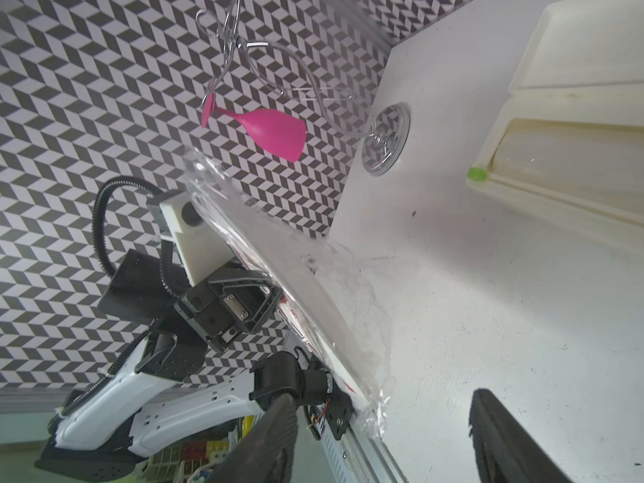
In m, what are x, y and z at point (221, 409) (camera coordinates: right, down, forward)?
(-0.156, 0.252, 0.450)

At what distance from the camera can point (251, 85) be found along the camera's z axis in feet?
2.09

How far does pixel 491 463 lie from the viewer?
70 mm

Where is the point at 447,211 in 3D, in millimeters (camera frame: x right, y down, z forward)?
(182, -39, 371)

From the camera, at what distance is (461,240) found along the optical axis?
339mm

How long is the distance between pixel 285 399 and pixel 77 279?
706mm

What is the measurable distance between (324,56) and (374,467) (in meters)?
0.79

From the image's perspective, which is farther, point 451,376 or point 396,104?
point 396,104

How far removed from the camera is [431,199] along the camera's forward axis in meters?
0.41

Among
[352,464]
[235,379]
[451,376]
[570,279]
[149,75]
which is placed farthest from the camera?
[149,75]

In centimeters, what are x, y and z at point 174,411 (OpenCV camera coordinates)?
(-23.2, 25.5, 46.1)

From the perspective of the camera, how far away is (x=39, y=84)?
0.52m

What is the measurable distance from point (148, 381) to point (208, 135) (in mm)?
466

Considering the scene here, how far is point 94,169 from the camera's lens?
573mm

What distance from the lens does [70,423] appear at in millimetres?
409

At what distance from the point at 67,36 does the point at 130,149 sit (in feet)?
0.57

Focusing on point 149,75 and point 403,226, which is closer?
point 403,226

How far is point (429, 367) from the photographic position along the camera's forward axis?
333 mm

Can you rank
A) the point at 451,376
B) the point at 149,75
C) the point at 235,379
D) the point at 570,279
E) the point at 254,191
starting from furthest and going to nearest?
1. the point at 254,191
2. the point at 149,75
3. the point at 235,379
4. the point at 451,376
5. the point at 570,279

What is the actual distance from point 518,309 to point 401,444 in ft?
0.73

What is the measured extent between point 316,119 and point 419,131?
12.31 inches

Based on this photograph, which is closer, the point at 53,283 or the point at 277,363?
the point at 277,363

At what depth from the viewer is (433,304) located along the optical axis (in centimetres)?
35.0
